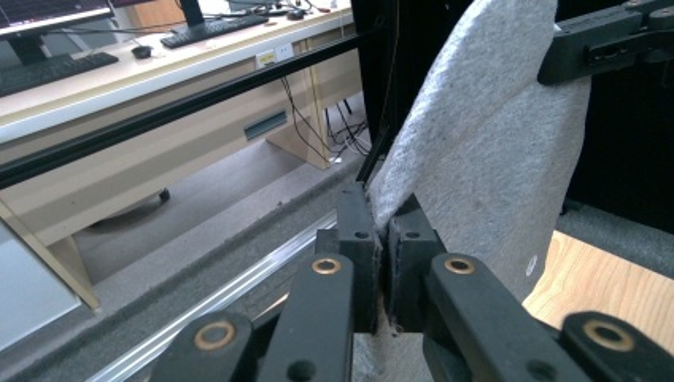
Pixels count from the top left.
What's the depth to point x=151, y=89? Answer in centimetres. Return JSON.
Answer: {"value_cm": 109.6}
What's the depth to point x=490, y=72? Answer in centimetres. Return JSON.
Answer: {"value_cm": 12.8}
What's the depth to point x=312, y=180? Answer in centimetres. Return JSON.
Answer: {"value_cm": 175.7}
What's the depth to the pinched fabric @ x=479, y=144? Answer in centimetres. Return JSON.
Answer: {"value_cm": 16.0}
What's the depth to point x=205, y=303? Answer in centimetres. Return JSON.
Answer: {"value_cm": 123.9}
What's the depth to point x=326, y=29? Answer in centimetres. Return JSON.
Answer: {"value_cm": 146.7}
